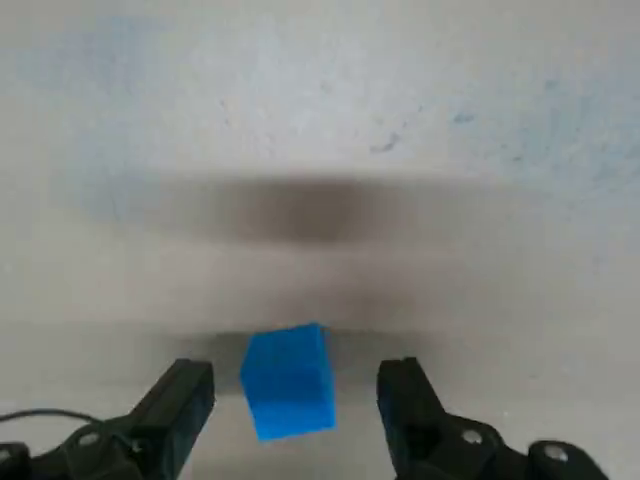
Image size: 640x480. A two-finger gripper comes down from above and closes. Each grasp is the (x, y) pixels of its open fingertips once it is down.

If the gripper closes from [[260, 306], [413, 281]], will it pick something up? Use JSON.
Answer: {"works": false, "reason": "misses"}

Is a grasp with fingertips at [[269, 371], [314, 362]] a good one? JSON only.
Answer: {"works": false, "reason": "too_narrow"}

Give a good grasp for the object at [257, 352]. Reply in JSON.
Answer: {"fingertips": [[235, 379], [350, 353]]}

